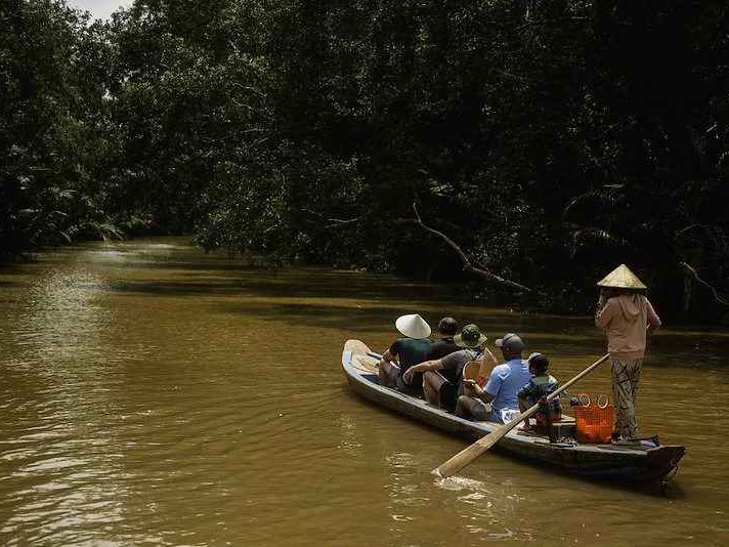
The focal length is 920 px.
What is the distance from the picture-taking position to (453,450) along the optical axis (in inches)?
352

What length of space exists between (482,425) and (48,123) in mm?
38540

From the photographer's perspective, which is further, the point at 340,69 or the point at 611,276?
the point at 340,69

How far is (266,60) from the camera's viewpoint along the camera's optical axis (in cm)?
2975

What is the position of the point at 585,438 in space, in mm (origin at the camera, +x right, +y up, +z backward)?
(1919, -1438, -8034)

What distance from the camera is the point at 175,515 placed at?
6.74 metres

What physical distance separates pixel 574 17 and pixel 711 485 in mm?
15666

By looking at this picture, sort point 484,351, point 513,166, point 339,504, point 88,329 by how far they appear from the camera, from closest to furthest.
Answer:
point 339,504
point 484,351
point 88,329
point 513,166

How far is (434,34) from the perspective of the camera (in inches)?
877

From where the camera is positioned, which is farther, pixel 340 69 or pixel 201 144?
pixel 201 144

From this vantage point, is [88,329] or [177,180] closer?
[88,329]

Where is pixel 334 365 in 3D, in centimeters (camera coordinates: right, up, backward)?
(-46, -140, -1410)

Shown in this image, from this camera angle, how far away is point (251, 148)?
28453mm

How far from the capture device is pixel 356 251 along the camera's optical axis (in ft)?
124

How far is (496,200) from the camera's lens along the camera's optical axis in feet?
82.9

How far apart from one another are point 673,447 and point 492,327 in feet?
40.3

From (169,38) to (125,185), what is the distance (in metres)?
6.82

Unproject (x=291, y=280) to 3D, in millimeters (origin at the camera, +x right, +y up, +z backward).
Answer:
(-2643, -241, -33258)

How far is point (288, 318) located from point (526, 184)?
864cm

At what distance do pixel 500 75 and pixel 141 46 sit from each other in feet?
66.3

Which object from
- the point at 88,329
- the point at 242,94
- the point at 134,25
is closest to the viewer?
the point at 88,329

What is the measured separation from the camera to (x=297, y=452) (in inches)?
345

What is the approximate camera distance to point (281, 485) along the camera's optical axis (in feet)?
25.0
